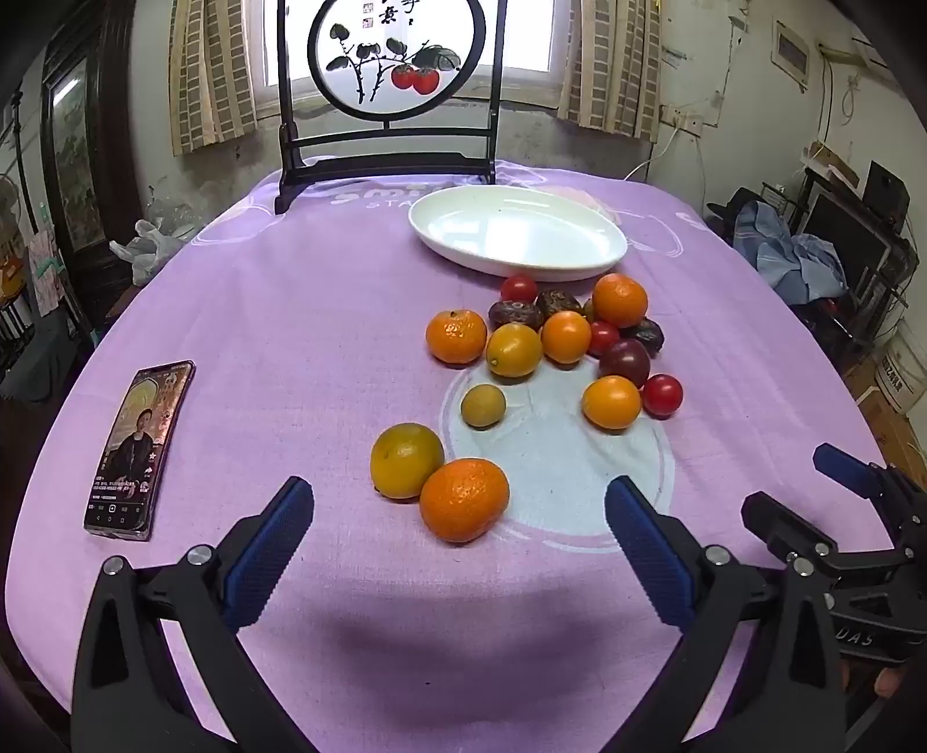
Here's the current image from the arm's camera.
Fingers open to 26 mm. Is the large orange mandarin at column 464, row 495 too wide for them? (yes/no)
Yes
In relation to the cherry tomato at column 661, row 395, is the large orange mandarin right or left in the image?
left
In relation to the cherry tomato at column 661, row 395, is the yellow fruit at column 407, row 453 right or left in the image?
left
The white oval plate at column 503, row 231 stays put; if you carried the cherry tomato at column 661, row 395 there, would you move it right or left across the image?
left
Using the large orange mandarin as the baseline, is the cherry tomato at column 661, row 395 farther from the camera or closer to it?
farther
